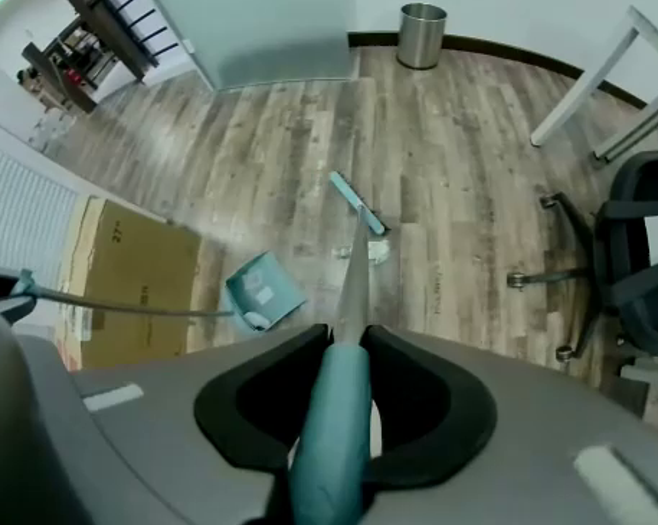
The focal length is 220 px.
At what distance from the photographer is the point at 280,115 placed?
0.91 m

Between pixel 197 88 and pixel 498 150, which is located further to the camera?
pixel 197 88

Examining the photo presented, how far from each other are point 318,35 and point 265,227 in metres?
0.92

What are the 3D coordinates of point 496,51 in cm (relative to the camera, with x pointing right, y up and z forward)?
(100.2, 123.6, 68.4)

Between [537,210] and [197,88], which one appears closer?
[537,210]

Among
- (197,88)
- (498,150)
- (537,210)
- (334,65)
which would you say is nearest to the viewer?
(537,210)

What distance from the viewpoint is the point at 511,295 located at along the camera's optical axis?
0.64m

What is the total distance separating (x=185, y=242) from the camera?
0.80 metres

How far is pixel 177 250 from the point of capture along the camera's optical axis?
77.2 cm

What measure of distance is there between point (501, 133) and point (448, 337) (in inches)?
36.40

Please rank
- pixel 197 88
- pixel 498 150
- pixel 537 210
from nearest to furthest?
pixel 537 210
pixel 498 150
pixel 197 88

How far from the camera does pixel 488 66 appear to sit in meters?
0.73

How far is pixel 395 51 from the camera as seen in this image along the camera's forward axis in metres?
0.85

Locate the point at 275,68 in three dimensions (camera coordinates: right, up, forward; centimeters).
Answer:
(-31.5, 101.3, 86.2)

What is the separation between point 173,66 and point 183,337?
199.6 centimetres

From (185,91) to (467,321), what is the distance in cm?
214.1

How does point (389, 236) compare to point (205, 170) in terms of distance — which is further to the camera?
point (205, 170)

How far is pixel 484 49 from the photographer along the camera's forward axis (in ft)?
2.31

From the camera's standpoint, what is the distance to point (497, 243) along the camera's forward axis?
0.67m

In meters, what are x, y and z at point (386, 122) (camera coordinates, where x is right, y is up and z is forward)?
(0.249, 0.610, 0.803)

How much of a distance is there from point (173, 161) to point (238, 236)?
0.69 meters

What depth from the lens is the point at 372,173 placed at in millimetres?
788

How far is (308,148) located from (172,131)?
995 mm
